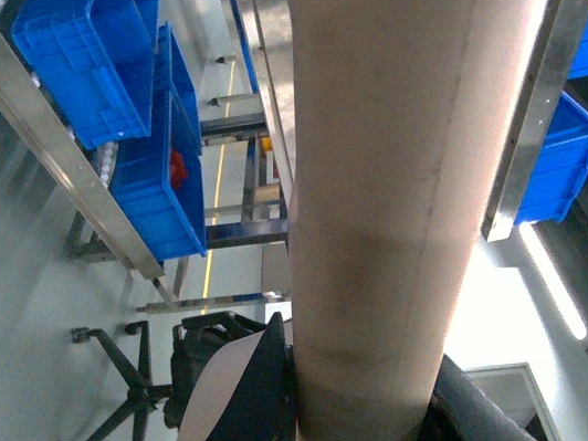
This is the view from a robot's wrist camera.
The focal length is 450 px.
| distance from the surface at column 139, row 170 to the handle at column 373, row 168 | 49.7 in |
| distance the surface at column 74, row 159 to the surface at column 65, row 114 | 4.1 in |
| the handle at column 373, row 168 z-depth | 2.3 in |
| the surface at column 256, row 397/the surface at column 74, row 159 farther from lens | The surface at column 74, row 159 |
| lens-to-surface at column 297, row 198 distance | 2.6 in |
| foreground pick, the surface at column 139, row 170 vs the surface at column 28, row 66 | The surface at column 28, row 66 |
